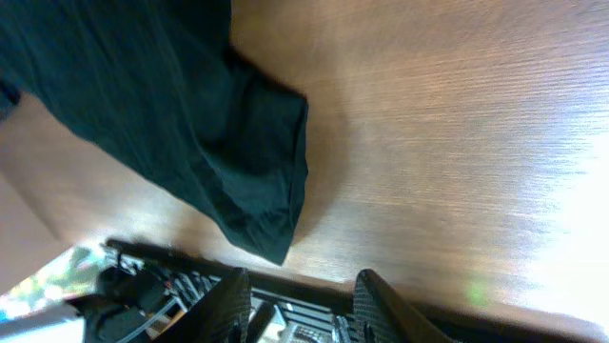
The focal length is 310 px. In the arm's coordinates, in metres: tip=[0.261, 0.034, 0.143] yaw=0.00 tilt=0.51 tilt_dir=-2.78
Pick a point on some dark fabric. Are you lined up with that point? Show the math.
Dark fabric: pixel (131, 67)
Going straight down, the gripper lands at: (409, 105)
Gap right in the image ≈ -0.267 m
Gap up in the image ≈ -0.006 m (measured parallel to the ground, though from here the point appears above the landing spot)
Image right, in the arm's axes = (cos(yaw), sin(yaw)) = (cos(0.00), sin(0.00)) = (1.000, 0.000)
Image up, in the arm's axes = (-sin(yaw), cos(yaw)) = (0.000, 1.000)
Move = gap right · image right + gap up · image up = -0.267 · (1.000, 0.000) + (-0.006) · (0.000, 1.000) = (-0.267, -0.006) m
Goal = tip + move = (0.261, 0.034) + (-0.267, -0.006) = (-0.006, 0.028) m
Length of the move = √((-0.267)² + (-0.006)²) = 0.267 m
Lined up (within 0.02 m)? 0.267 ≥ 0.02, so no
